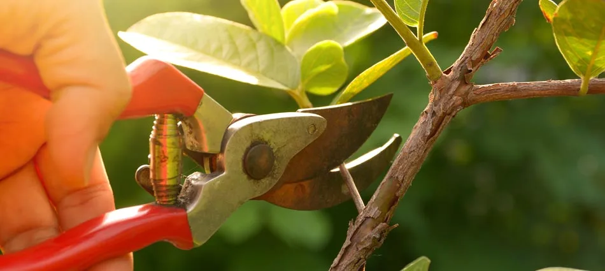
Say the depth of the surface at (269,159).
0.349 meters
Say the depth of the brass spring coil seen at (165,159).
0.336 meters
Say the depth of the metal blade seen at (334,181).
0.383 meters
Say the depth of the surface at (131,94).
0.314 meters
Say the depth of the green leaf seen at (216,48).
0.366 meters
